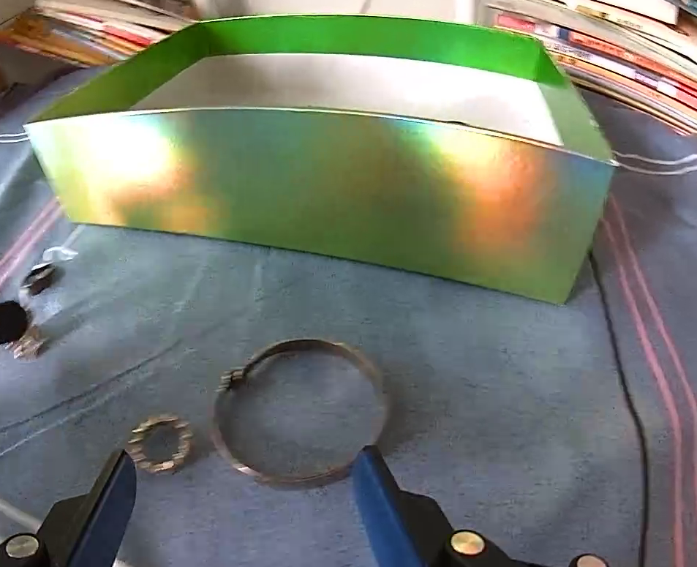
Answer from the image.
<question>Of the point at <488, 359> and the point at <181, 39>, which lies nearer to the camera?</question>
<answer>the point at <488, 359></answer>
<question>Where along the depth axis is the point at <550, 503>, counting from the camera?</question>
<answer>127 millimetres</answer>
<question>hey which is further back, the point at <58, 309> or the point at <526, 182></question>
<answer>the point at <58, 309></answer>
